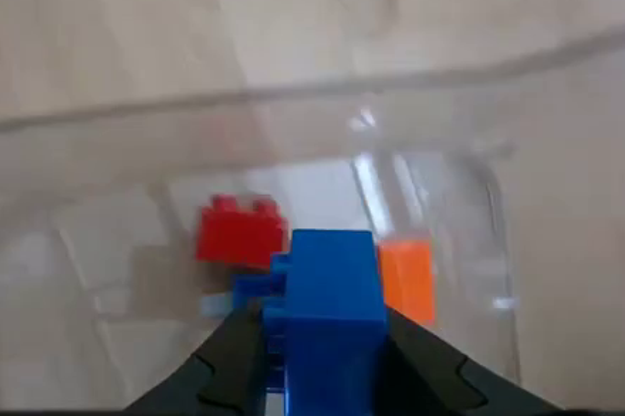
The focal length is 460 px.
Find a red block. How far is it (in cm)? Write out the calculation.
Position in the image: (243, 234)
Opposite edges: (239, 266), (246, 210)
Size in the image = √((246 - 239)² + (266 - 210)²) = 56 px
True size ≈ 2.3 cm
Depth = focal length × true size / size in the image = 460 × 2.3 / 56 = 18.9 cm
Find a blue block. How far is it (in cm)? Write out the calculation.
Position in the image: (324, 320)
Opposite edges: (264, 328), (387, 328)
Size in the image = 387 - 264 = 123 px
True size ≈ 2.2 cm
Depth = focal length × true size / size in the image = 460 × 2.2 / 123 = 8.2 cm
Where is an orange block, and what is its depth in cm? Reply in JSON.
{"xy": [404, 256], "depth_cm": 17.1}
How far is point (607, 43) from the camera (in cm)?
21.0
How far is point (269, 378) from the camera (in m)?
0.088
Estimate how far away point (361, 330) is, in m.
0.083
